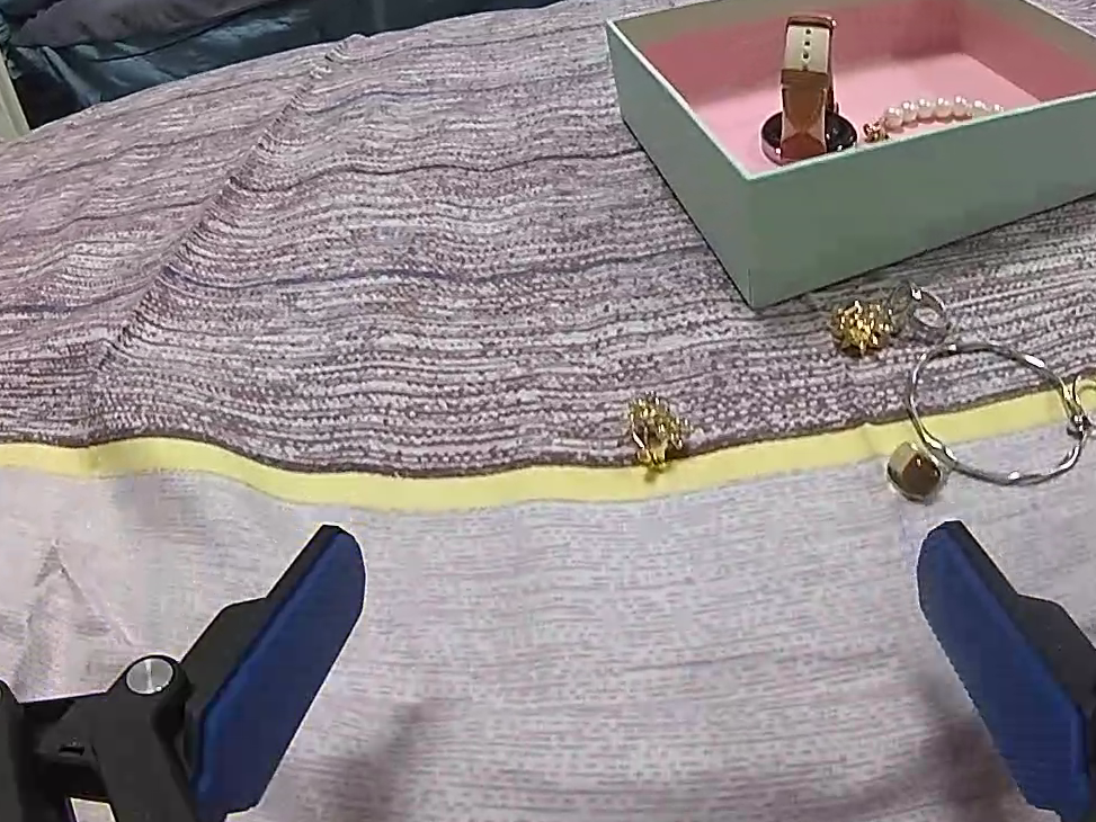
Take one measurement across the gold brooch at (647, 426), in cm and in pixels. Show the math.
Actual size ≈ 1.8 cm
Edges: (628, 407), (675, 455)
Size in pixels = sqrt((675 - 628)^2 + (455 - 407)^2) = 67 px
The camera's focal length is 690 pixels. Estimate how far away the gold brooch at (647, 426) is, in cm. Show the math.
Depth = focal length * actual size / size in pixels = 690 * 1.8 / 67 = 18.5 cm
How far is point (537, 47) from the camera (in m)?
0.396
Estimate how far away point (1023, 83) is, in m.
0.295
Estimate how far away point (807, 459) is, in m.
0.172
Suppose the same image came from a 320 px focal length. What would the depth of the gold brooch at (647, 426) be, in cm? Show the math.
Depth = focal length * actual size / size in pixels = 320 * 1.8 / 67 = 8.6 cm
